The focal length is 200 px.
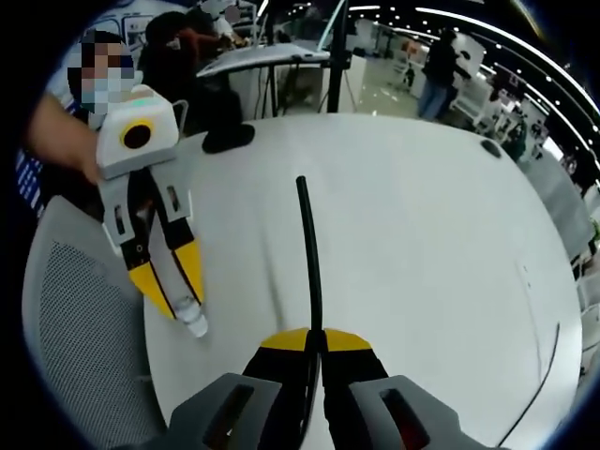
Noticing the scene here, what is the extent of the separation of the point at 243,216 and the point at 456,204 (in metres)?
0.34

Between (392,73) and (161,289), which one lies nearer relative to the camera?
(161,289)

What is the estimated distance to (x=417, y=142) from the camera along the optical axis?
36.5 centimetres

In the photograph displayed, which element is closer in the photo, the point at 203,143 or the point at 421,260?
the point at 421,260

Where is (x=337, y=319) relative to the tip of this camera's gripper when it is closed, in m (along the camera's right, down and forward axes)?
(0.023, 0.021, 0.051)

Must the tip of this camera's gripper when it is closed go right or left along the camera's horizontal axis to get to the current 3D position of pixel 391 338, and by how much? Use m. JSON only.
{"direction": "right", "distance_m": 0.079}

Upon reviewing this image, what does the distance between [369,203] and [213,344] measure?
0.25 metres

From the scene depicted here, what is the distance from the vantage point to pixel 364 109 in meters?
2.15

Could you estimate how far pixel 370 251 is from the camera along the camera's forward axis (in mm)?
217

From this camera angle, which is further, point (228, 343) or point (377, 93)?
point (377, 93)

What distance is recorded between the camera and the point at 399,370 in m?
0.15

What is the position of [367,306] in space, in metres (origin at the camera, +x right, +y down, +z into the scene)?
(0.059, 0.073, 0.184)

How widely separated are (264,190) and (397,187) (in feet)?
0.65

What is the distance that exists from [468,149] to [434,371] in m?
0.58

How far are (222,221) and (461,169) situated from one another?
485 millimetres

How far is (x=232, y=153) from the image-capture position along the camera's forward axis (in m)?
0.30

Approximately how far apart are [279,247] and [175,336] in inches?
6.09

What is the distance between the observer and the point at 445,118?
2160 millimetres

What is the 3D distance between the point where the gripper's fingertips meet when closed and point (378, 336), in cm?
8.6

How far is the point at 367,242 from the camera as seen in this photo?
22.3cm

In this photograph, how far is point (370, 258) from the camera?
0.21 metres

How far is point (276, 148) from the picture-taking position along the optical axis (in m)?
0.31

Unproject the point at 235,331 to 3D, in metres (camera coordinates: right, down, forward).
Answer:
(-0.069, 0.094, 0.164)

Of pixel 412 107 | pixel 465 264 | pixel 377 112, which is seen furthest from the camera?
pixel 412 107

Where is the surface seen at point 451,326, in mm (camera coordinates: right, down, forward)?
(166, 109, 167)

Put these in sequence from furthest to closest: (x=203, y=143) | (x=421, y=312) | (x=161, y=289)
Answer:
(x=203, y=143)
(x=421, y=312)
(x=161, y=289)

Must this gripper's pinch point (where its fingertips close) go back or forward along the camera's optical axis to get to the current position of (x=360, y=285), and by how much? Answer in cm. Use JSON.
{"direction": "forward", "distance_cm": 7.0}
